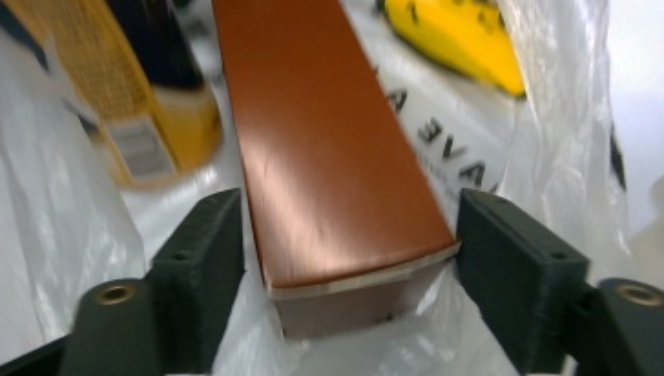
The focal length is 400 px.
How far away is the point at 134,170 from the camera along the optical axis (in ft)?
0.498

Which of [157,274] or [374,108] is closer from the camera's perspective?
[157,274]

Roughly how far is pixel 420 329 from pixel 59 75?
0.140 meters

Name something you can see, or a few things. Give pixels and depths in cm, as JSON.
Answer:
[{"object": "bottle", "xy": [123, 90], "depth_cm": 12.6}, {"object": "box", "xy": [323, 137], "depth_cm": 11.3}]

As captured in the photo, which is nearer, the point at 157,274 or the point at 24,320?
the point at 157,274

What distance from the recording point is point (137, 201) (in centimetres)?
15.8

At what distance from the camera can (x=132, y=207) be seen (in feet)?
0.514

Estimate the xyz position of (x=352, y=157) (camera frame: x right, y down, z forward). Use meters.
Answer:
(0.006, -0.008, 0.109)

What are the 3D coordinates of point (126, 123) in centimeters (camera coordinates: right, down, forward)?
(-7.1, -2.3, 13.4)

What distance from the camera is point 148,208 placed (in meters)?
0.157

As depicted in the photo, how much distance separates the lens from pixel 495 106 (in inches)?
7.64

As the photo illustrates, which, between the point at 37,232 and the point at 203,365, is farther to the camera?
the point at 37,232

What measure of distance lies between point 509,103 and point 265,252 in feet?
0.496

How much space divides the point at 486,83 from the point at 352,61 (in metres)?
0.095

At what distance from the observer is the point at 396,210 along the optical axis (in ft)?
0.333

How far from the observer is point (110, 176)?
15.6cm

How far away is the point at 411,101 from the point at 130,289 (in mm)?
160

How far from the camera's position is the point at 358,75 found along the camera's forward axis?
0.127 m
